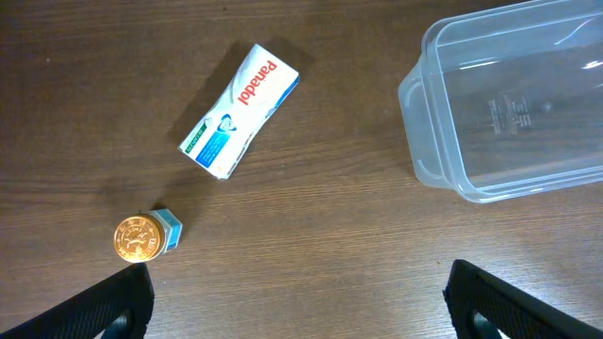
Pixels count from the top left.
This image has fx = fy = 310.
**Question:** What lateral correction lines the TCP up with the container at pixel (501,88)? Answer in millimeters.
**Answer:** 206 millimeters right

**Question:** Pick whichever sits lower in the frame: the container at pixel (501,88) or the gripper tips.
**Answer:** the gripper tips

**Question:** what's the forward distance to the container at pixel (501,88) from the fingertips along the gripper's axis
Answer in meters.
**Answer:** 0.248 meters

